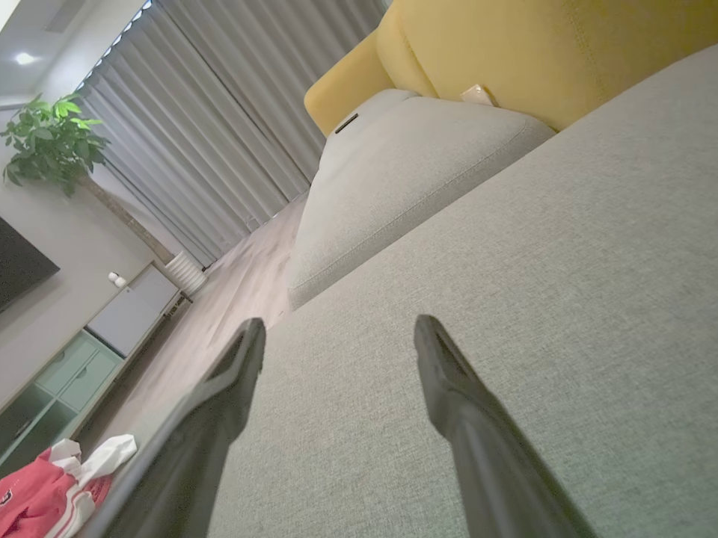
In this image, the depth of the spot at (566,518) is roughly five centimetres.
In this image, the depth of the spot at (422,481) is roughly nineteen centimetres.
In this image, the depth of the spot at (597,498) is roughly fifteen centimetres.
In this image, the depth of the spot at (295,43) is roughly three hundred thirty-nine centimetres.
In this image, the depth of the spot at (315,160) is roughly three hundred eighty-four centimetres.
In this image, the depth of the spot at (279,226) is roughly three hundred thirty centimetres.
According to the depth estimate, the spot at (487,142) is sixty-four centimetres from the camera.
